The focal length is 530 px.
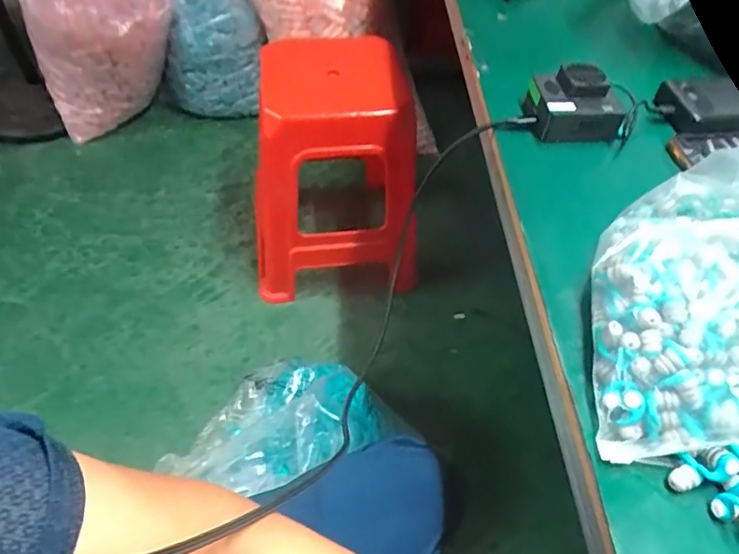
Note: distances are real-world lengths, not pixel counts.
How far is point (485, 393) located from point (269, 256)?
55.9 centimetres

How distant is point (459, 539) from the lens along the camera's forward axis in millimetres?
986

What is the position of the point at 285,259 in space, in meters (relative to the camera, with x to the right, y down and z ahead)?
(-0.188, -0.038, 1.177)

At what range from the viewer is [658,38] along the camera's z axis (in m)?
0.619

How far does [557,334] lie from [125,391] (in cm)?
96.2

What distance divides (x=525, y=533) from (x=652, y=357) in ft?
2.586

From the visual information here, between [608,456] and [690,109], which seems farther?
[690,109]

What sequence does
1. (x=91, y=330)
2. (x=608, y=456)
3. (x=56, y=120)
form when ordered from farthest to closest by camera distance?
1. (x=56, y=120)
2. (x=91, y=330)
3. (x=608, y=456)

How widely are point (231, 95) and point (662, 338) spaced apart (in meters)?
1.374

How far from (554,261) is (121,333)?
1.082 metres

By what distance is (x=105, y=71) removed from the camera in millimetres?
1500

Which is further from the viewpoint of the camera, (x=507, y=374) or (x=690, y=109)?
(x=507, y=374)

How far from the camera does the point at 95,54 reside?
1421 millimetres

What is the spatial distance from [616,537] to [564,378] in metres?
0.101

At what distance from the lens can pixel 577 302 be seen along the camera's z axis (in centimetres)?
39.8

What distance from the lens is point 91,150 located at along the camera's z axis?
63.66 inches

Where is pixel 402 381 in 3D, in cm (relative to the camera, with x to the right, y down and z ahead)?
(7.2, 22.8, 114.9)

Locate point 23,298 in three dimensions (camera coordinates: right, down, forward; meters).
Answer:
(-0.881, 0.056, 1.349)

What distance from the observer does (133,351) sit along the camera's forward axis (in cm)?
121.0

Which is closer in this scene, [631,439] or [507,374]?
[631,439]

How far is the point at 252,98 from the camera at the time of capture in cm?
146.3

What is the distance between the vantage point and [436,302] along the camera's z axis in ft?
4.029

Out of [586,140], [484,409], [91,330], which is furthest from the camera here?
[91,330]
